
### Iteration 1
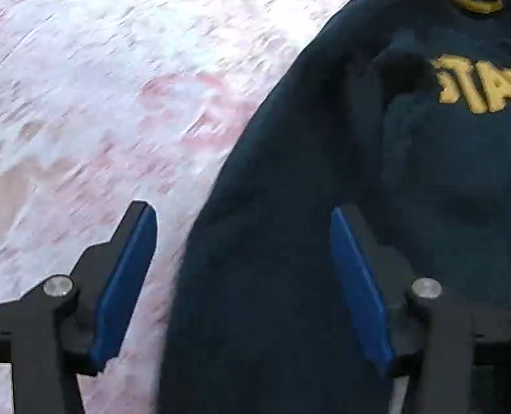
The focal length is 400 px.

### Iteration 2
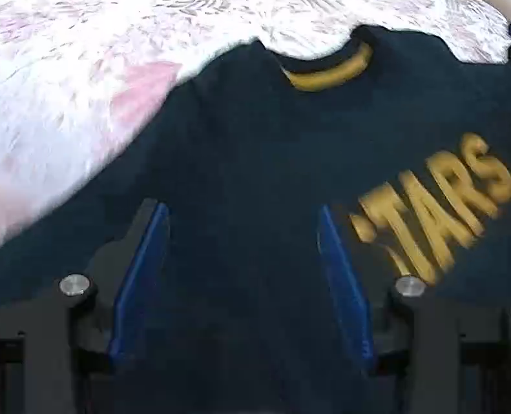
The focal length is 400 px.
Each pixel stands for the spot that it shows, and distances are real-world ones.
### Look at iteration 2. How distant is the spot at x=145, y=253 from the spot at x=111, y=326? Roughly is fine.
around 3 cm

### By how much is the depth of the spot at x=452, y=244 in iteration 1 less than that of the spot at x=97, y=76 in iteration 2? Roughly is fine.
5 cm


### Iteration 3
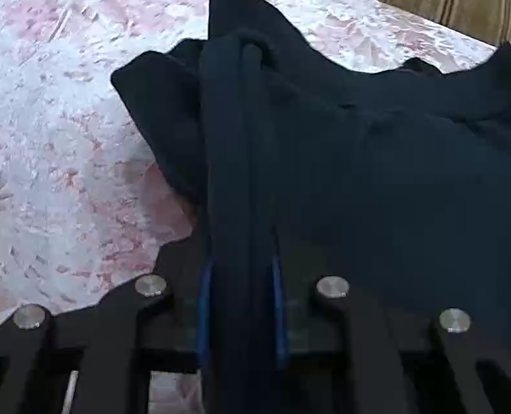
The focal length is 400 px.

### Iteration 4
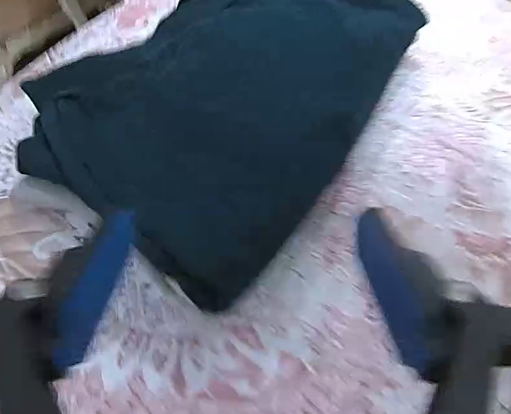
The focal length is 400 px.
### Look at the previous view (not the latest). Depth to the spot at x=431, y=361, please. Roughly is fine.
around 7 cm

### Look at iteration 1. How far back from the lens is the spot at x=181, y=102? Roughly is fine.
around 22 cm

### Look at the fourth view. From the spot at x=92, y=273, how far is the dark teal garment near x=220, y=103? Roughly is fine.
around 16 cm

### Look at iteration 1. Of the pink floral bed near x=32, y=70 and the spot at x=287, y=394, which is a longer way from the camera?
the pink floral bed near x=32, y=70

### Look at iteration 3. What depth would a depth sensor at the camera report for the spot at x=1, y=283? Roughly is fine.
around 12 cm

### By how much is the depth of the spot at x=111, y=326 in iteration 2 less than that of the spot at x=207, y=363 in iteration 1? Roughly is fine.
7 cm

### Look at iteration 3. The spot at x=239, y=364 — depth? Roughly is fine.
around 10 cm

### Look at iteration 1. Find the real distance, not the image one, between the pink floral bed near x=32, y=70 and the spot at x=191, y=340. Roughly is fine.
around 18 cm

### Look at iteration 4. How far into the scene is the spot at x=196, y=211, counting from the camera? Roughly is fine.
around 19 cm

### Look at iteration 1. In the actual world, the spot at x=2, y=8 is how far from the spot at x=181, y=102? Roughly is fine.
around 17 cm

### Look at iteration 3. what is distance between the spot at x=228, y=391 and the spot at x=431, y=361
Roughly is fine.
around 5 cm

